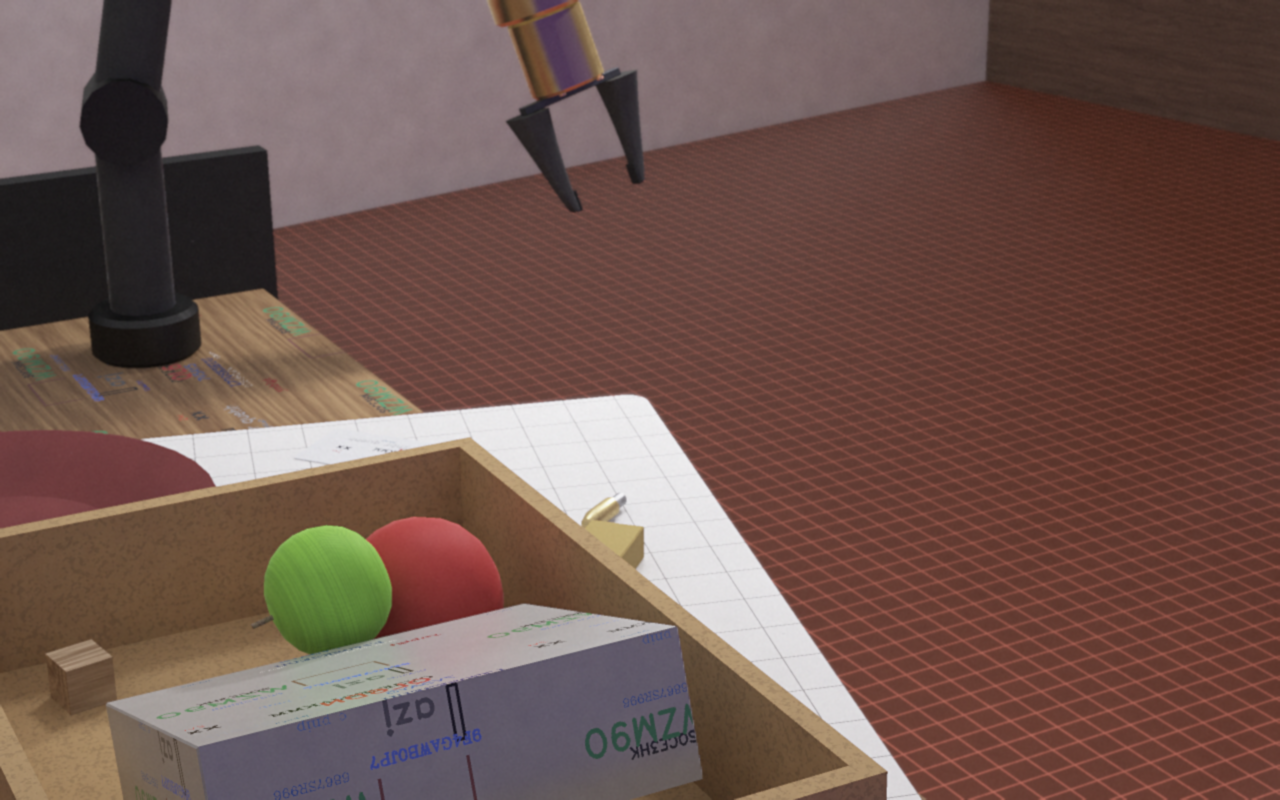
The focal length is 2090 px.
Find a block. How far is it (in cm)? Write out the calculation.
Location: (81, 677)
Endpoints: (50, 687), (113, 667)
Size in the image = sqrt((113 - 50)**2 + (687 - 667)**2) = 66 px
True size ~ 3.2 cm
Distance = focal length * true size / size in the image = 2090 * 3.2 / 66 = 101.3 cm
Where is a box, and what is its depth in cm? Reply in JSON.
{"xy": [428, 718], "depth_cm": 78.8}
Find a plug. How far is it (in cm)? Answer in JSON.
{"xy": [604, 509], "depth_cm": 120.4}
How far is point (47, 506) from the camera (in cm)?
123.1
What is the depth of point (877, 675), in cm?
235.6
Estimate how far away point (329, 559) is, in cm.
93.4
